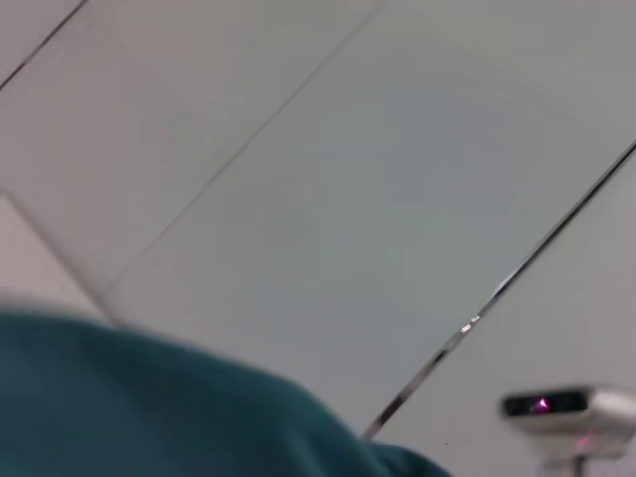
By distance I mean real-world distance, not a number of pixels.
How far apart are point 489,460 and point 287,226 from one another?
1.241 feet

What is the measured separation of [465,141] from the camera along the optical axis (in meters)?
0.785

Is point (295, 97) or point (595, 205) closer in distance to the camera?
point (595, 205)

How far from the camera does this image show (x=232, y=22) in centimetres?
92.2

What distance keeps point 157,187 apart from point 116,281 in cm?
14.8

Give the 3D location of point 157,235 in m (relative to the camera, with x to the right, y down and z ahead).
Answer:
(-0.221, -0.011, 0.872)

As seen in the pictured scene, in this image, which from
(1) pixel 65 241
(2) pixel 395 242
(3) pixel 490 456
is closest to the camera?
(3) pixel 490 456

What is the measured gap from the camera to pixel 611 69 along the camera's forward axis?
2.502 ft

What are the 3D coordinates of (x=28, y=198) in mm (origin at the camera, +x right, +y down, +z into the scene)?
(-436, -69, 941)

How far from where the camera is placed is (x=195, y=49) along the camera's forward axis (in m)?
0.928

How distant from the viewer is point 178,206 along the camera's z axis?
874mm

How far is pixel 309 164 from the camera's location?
835mm

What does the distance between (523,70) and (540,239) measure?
228 mm

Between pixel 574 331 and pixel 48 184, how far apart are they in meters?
0.769

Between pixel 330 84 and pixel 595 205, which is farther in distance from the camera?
pixel 330 84

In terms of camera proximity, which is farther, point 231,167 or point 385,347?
point 231,167

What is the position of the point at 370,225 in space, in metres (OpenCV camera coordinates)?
(0.076, -0.023, 0.788)

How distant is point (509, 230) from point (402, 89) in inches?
9.47

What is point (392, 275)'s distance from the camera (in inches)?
30.04

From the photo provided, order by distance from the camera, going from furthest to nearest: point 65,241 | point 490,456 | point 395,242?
point 65,241
point 395,242
point 490,456

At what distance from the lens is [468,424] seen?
69.8 cm

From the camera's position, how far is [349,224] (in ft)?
2.612

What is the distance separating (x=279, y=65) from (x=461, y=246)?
1.235 ft
